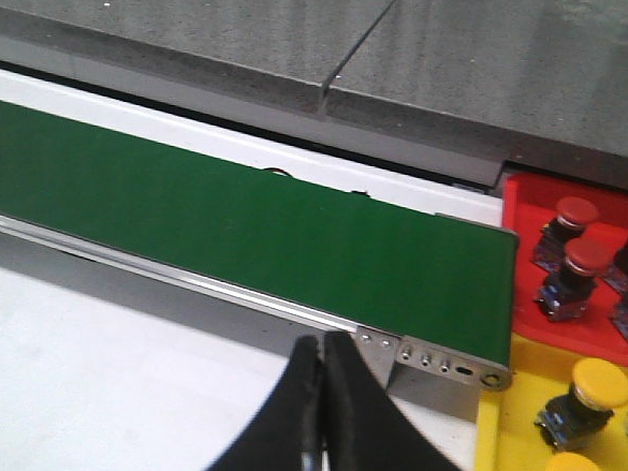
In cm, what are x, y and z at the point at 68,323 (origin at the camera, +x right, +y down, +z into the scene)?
(-21.0, 7.5, 45.7)

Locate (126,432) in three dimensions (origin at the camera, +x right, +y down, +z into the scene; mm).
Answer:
(-136, 143, 389)

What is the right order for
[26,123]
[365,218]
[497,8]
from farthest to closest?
[497,8], [26,123], [365,218]

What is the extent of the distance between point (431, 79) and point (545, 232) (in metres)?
0.240

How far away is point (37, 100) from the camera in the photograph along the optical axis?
717 millimetres

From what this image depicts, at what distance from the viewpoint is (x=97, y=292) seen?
0.485 metres

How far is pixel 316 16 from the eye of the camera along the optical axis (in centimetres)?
78.0

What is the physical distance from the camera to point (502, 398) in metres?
0.431

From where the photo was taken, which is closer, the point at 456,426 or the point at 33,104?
the point at 456,426

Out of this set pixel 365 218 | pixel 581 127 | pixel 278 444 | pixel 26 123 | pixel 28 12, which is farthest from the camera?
pixel 28 12

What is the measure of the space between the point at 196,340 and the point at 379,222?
0.189 metres

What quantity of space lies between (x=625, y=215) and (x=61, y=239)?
57.9cm

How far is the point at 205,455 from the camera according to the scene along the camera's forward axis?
0.381 meters

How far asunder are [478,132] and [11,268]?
1.622ft

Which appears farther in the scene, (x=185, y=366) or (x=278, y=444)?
(x=185, y=366)

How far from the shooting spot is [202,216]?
464 mm

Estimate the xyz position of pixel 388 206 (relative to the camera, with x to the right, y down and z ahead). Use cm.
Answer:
(6.9, -2.7, 49.3)

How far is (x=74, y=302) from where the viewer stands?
0.475 metres

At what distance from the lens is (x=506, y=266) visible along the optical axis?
44.5 centimetres

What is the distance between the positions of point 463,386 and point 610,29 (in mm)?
713

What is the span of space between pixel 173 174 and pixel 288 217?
12.4 cm

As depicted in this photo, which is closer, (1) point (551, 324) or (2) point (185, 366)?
(2) point (185, 366)

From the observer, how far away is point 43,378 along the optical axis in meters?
0.417
